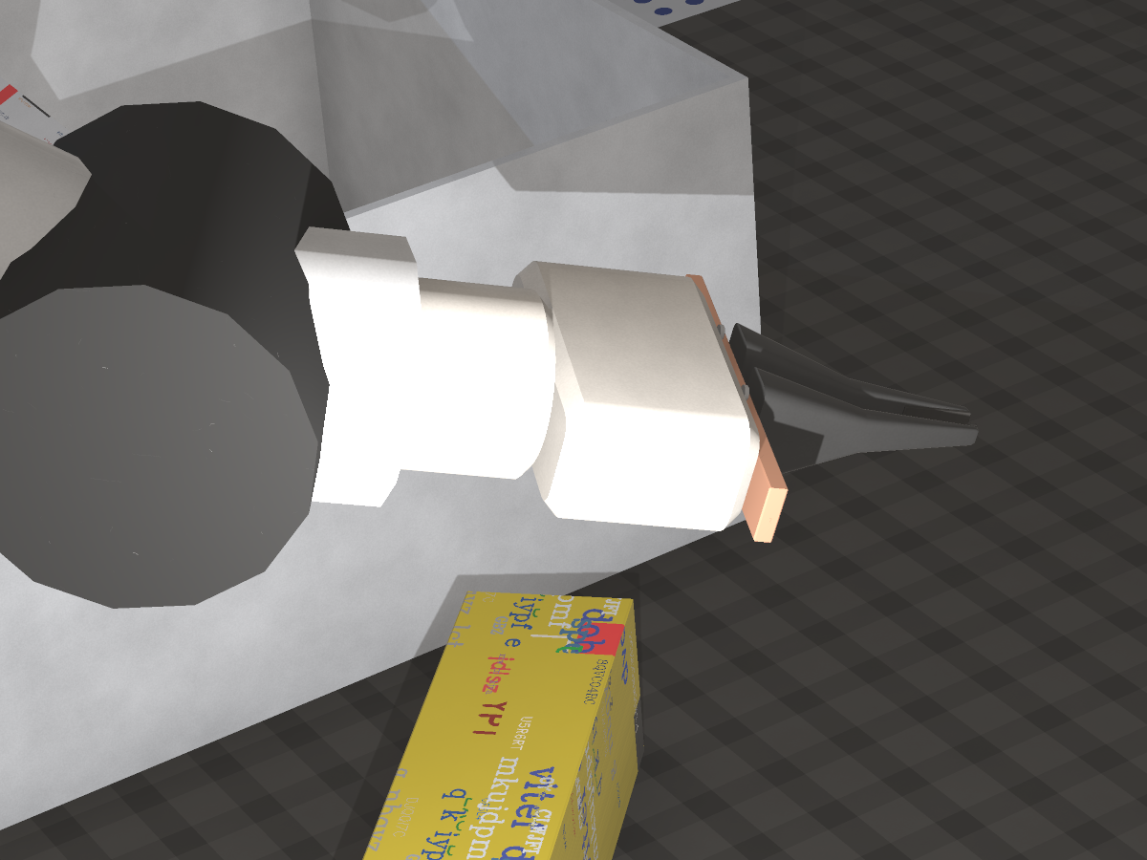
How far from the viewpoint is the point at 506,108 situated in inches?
70.34

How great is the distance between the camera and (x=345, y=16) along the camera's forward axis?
190.4 centimetres

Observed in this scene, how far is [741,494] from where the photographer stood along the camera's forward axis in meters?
1.111

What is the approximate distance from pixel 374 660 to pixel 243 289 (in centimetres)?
58.8

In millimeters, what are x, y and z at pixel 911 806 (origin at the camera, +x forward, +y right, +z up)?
(1505, 137, -153)

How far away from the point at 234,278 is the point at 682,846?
20.36 inches

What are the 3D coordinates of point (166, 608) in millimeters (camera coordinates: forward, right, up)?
(1537, -169, -74)

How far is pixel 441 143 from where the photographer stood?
6.100ft

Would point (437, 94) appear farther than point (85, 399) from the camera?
Yes

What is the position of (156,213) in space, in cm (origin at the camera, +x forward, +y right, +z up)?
(105.8, -11.9, 6.2)

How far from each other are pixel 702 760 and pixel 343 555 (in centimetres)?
17.7

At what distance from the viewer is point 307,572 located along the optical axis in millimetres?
1571

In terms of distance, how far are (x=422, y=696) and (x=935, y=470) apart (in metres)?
0.285

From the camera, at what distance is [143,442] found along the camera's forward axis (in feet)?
3.434

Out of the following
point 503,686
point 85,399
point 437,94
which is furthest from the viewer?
point 437,94

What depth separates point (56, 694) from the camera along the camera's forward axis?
1.523 meters

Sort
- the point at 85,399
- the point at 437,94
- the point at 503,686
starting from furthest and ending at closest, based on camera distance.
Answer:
the point at 437,94 > the point at 503,686 > the point at 85,399

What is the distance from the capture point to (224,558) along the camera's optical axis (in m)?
1.065

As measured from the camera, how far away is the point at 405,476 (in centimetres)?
158.0

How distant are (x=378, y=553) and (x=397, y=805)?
8.25 inches

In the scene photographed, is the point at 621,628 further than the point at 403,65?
No

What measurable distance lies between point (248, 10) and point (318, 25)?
4.0cm
